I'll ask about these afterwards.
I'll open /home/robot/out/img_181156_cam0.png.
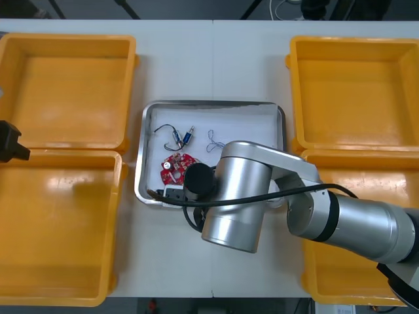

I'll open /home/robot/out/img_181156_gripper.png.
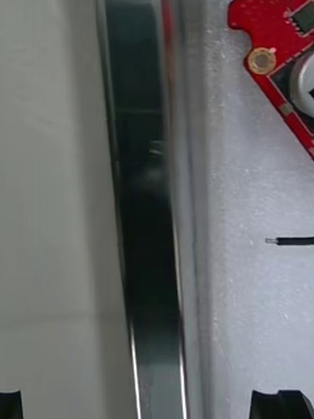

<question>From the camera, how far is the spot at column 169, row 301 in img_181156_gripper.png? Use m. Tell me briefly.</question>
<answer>0.104 meters or so.</answer>
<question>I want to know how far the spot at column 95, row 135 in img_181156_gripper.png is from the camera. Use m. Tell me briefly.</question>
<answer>Its depth is about 0.121 meters.</answer>
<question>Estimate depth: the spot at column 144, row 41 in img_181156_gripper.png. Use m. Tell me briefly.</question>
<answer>0.087 meters from the camera.</answer>
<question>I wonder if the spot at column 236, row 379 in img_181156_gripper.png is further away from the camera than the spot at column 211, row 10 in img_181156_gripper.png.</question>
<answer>yep</answer>
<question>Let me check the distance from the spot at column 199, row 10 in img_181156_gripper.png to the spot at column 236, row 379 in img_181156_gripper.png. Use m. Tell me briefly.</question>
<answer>Approximately 0.098 meters.</answer>
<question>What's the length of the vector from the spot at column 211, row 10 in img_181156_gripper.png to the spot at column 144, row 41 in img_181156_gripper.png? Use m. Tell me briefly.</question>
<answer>roughly 0.030 meters</answer>
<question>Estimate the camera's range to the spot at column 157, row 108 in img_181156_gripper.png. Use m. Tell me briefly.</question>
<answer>I'd estimate 0.091 meters.</answer>
